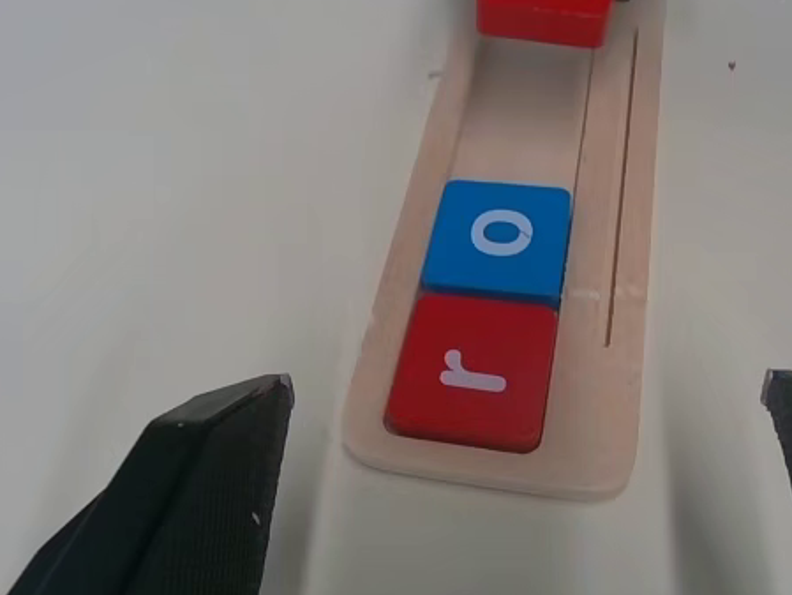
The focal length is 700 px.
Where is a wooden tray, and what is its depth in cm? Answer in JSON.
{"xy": [523, 112], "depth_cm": 16.9}
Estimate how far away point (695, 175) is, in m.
0.159
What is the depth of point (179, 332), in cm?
15.1
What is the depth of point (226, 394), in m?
0.093
